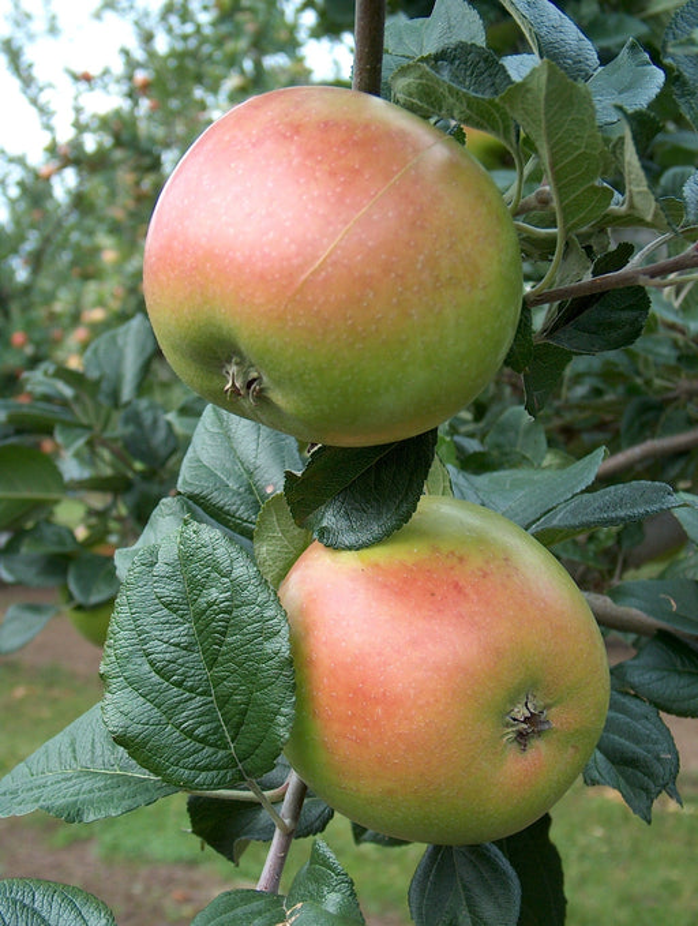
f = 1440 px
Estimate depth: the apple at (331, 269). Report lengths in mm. 289
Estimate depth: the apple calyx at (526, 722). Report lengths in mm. 329
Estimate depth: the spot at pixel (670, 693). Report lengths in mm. 447
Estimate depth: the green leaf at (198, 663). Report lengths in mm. 339
